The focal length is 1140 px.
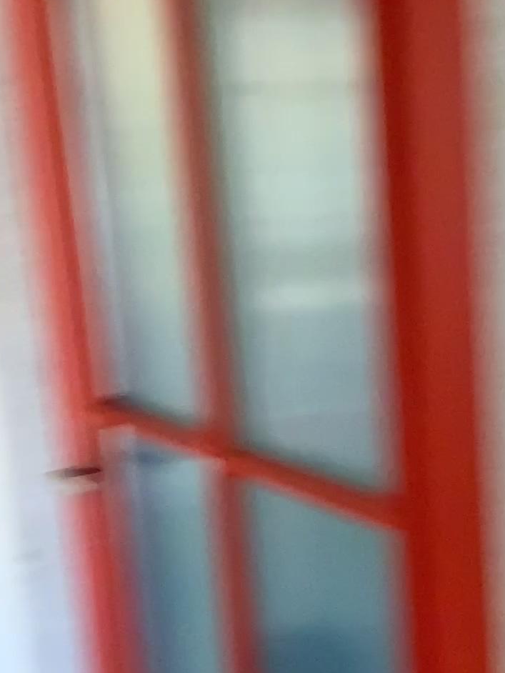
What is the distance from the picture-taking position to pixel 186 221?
5.52 ft

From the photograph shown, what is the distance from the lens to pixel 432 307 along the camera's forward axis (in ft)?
3.74

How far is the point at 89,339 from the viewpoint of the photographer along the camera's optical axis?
189 centimetres

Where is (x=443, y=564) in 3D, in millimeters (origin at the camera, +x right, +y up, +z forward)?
(203, -243, 1200)

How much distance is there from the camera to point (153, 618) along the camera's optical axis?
2.28 metres

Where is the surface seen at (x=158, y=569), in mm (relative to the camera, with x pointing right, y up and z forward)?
(-181, -456, 2226)

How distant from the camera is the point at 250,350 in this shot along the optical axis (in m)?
2.11

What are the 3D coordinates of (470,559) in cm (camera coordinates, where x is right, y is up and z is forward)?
(23, -23, 117)

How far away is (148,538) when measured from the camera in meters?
2.18

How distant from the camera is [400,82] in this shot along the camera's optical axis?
112 centimetres

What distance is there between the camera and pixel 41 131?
186 cm

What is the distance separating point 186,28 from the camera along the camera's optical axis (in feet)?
5.57
